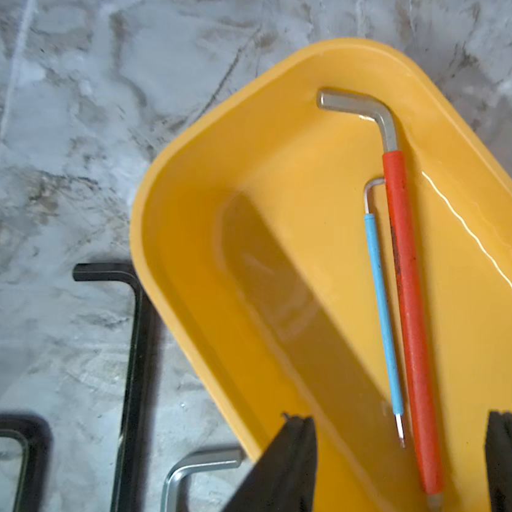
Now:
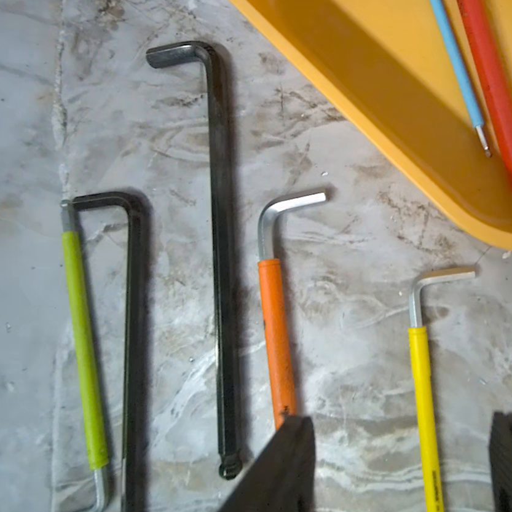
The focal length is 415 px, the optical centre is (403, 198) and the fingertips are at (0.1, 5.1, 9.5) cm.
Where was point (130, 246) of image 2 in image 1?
[21, 482]
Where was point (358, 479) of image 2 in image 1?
out of view
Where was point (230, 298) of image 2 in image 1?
out of view
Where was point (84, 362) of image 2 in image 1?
out of view
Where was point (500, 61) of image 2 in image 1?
[425, 352]
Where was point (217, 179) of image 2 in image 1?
[128, 421]
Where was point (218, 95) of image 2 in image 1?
[144, 324]
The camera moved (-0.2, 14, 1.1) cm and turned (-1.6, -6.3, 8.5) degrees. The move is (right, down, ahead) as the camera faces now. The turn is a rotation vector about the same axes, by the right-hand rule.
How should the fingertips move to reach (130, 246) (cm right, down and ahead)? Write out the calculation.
Same point in image 1: (21, 482)
Lens distortion: small
With the camera's turn undone = (21, 482) rotated by (1.6, 6.3, -8.5) degrees = (143, 488)
Shift in y = 488 - 246 = 242 px
Pixels from centre = 488 - 198 = 290 px
Depth = (focal length * move down - pixels from centre * move ahead) / shift = (415 * 14 - 290 * 1.1) / 242 = (5810 - 319) / 242 = 5491 / 242 = 22.7 cm
Right of the camera ~ -15.0 cm
Down from the camera ~ 2.4 cm
Offset = (right, down, depth) - fingertips = (-15.0, 2.4, 22.7) - (0.1, 5.1, 9.5) = (-15.1, -2.7, 13.2) cm
Would the fingertips close on that exact spot? no
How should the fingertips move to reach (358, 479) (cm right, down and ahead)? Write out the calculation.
Same point in image 1: out of view, so can't triangulate
Estimated depth ~ 20.8 cm
Right of the camera ~ -2.3 cm
Down from the camera ~ 13.1 cm
Offset = (right, down, depth) - fingertips = (-2.3, 13.1, 20.8) - (0.1, 5.1, 9.5) = (-2.4, 8.0, 11.3) cm
Would the fingertips close on that exact spot? no
